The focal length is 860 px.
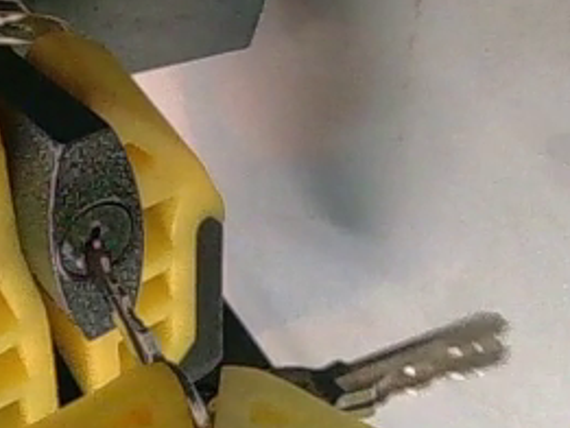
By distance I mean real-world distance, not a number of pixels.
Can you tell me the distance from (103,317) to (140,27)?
5.8 cm

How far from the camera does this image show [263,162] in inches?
9.71

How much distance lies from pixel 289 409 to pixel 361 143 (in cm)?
10.7

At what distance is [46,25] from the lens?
4.59 inches

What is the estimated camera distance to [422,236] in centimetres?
17.4

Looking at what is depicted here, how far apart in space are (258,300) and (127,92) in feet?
0.59

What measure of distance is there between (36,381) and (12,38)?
0.163ft

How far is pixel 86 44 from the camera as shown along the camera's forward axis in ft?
0.39

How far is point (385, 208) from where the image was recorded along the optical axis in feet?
0.61

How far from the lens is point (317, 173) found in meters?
0.21

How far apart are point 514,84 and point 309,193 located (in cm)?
9.5

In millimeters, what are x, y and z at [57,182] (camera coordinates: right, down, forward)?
(-27, -4, 99)

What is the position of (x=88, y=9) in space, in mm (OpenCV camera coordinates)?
(-32, -33, 133)

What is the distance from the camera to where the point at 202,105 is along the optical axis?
28.5cm

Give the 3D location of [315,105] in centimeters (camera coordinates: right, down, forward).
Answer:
(0.7, -2.5, 20.0)

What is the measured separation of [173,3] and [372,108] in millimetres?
50

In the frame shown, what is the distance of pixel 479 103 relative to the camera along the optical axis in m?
0.14

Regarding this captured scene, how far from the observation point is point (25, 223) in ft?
0.35
